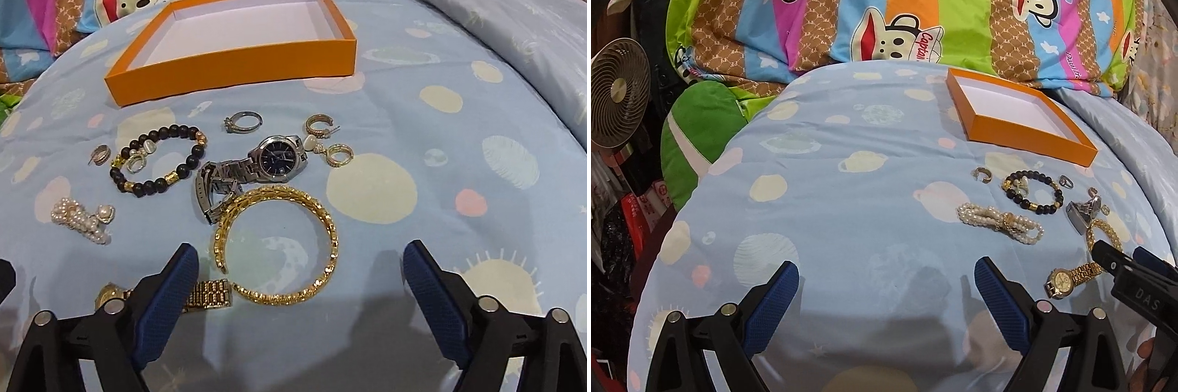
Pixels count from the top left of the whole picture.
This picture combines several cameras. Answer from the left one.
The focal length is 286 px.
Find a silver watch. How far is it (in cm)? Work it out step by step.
Pixel: (254, 168)
Endpoints: (197, 200), (301, 141)
Apparent span = √((301 - 197)² + (200 - 141)²) = 120 px
Physical span ≈ 6.3 cm
Depth = focal length · physical span / apparent span = 286 · 6.3 / 120 = 15.0 cm
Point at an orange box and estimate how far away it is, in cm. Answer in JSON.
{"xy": [236, 64], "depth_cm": 19.9}
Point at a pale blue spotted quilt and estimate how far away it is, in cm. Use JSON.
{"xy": [507, 147], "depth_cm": 16.2}
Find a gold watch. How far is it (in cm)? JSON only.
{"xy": [204, 294], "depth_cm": 11.4}
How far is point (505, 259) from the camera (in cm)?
11.5
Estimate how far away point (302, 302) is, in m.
0.11
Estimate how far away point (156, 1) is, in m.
0.41
